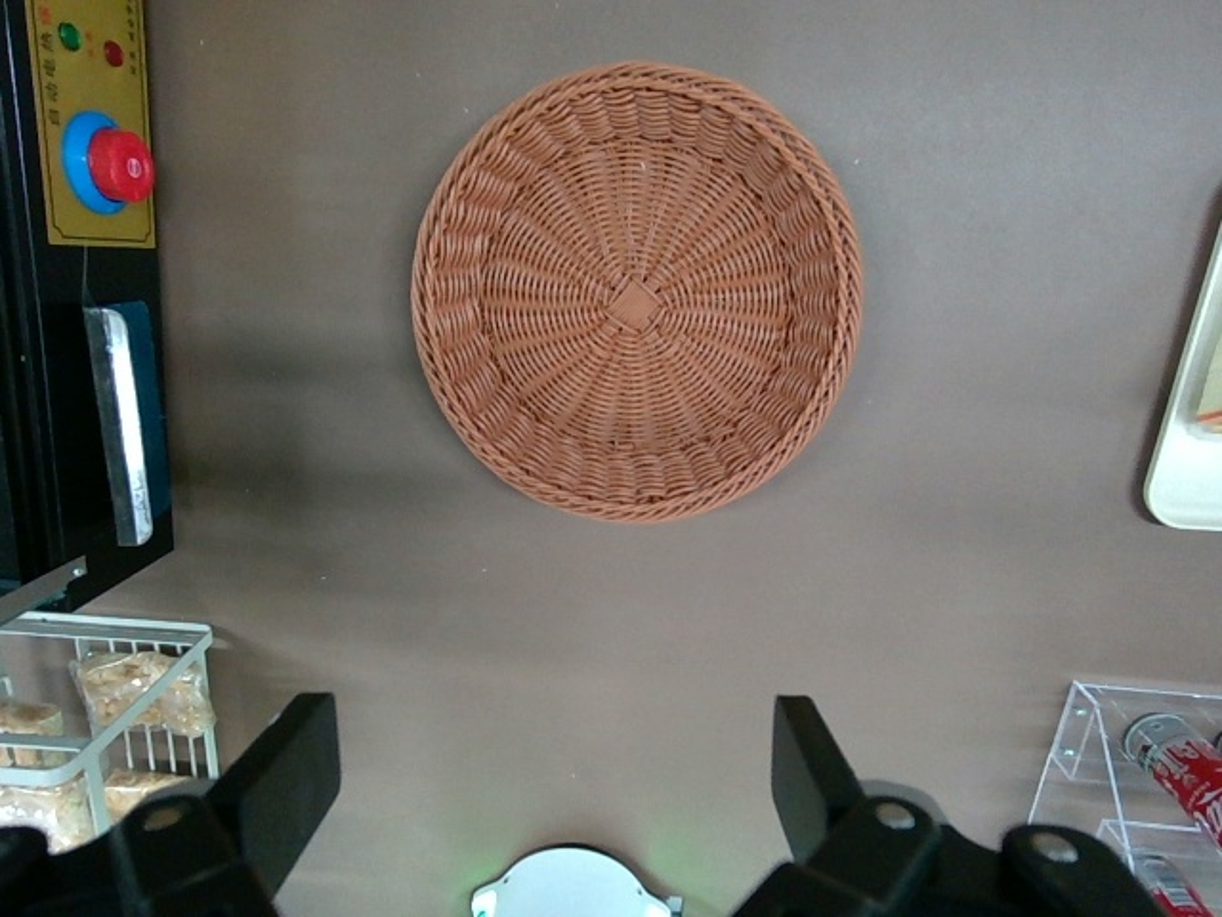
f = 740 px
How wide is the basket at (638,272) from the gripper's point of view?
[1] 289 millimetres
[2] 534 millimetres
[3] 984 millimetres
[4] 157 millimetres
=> 1
